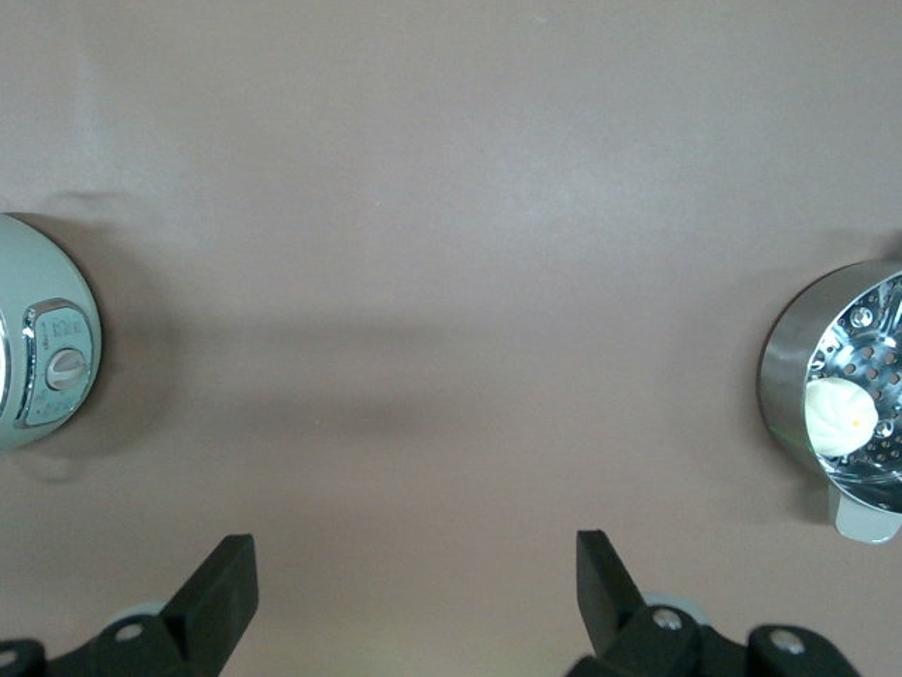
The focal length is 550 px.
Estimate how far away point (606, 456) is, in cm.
59.0
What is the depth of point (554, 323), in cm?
56.8
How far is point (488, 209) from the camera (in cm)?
55.1
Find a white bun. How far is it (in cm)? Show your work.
Location: (847, 388)
Edge pixels: (839, 378), (839, 456)
Size in the image = 456 − 378 = 78 px
Real size ≈ 7.7 cm
Distance = focal length × real size ÷ size in the image = 550 × 7.7 ÷ 78 = 54.3 cm
